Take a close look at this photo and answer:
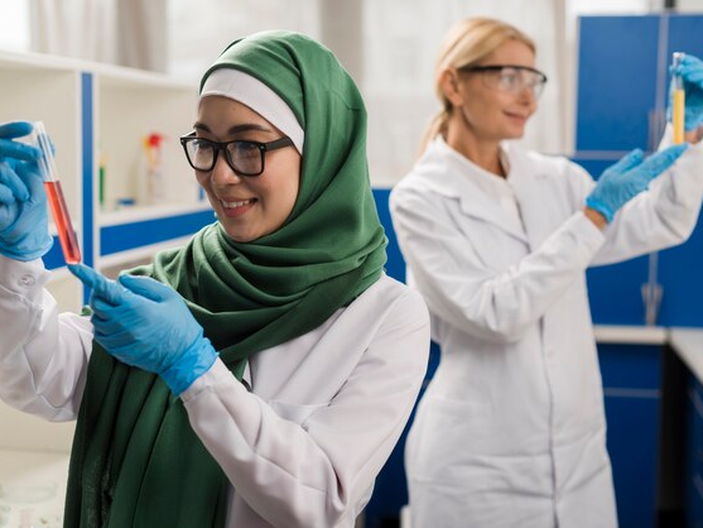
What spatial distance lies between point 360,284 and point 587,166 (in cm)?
243

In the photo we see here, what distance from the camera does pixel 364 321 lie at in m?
1.32

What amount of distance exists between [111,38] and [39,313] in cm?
246

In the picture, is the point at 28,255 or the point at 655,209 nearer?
the point at 28,255

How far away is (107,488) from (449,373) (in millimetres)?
1134

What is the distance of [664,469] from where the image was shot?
152 inches

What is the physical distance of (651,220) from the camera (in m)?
2.40

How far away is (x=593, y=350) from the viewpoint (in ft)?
7.83

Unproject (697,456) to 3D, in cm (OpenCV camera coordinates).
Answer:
(120, 67, 342)

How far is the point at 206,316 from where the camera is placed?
1.32m

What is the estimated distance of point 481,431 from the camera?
2231 millimetres

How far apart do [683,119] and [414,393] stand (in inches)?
51.2

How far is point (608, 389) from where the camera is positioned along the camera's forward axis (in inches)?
139

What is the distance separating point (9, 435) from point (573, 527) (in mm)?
1242

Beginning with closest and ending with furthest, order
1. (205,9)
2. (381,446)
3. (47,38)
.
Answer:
(381,446) < (47,38) < (205,9)

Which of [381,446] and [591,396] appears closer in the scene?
[381,446]

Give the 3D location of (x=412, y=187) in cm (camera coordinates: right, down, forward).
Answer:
(14, -18, 232)

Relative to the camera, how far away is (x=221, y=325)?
4.27ft

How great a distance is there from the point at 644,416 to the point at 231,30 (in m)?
2.22

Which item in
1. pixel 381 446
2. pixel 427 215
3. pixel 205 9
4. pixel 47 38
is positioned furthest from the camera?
pixel 205 9

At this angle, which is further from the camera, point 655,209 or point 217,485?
point 655,209

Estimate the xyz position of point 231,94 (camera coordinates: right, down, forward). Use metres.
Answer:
(-0.15, -0.21, 1.25)

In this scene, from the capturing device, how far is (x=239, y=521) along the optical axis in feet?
4.08
